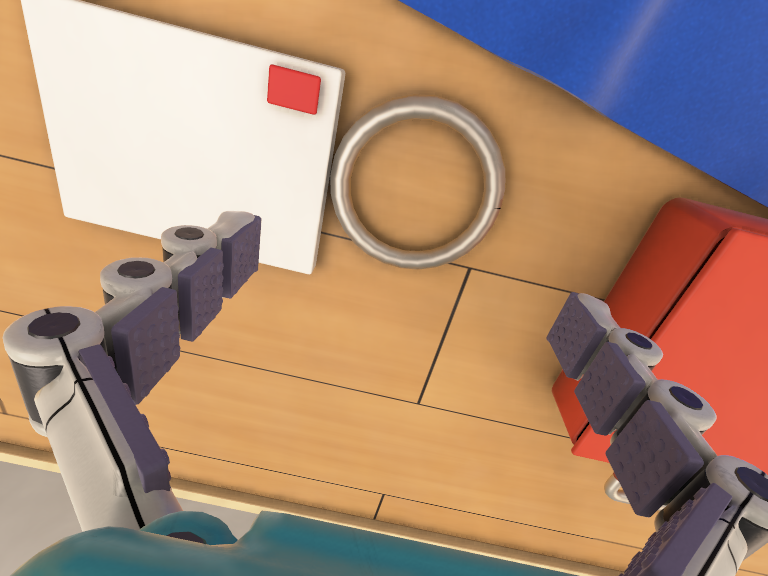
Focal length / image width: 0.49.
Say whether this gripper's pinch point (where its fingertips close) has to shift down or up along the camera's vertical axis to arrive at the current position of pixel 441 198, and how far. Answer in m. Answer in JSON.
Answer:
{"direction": "up", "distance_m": 0.051}

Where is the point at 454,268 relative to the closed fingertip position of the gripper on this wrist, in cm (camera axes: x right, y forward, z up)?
(3.6, 11.0, 1.0)

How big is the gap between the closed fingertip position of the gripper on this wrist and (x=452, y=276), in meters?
0.118

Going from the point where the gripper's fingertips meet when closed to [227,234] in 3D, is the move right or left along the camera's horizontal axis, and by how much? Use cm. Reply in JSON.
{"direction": "left", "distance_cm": 5.9}

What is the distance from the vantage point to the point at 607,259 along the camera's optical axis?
24.8 centimetres

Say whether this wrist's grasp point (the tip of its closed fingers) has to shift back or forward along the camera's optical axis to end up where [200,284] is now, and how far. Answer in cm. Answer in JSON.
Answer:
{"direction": "back", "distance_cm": 4.5}

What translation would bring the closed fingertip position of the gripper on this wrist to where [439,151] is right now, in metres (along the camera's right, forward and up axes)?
(0.021, 0.074, 0.075)

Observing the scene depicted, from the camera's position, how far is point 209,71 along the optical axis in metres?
0.199

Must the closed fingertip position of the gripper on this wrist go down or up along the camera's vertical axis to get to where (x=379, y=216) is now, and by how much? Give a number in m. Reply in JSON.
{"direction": "up", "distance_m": 0.042}

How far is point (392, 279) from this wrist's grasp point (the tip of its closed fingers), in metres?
0.118

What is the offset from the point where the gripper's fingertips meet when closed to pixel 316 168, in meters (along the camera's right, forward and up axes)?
(-0.048, 0.070, 0.064)

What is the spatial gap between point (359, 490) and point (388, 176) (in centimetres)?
31.0

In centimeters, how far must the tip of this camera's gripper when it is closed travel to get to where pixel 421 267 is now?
10.1

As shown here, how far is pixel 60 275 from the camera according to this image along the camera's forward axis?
287 millimetres

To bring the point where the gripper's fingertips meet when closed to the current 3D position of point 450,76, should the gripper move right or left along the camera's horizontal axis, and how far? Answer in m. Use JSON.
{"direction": "right", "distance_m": 0.024}

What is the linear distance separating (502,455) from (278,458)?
0.681 ft

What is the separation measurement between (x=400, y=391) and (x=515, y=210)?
0.168m

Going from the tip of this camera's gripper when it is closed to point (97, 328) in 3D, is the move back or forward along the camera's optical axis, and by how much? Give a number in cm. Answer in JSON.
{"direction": "back", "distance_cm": 7.2}

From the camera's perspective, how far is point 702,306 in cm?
19.2

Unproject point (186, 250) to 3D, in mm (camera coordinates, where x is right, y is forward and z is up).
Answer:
(-56, 111, 11)
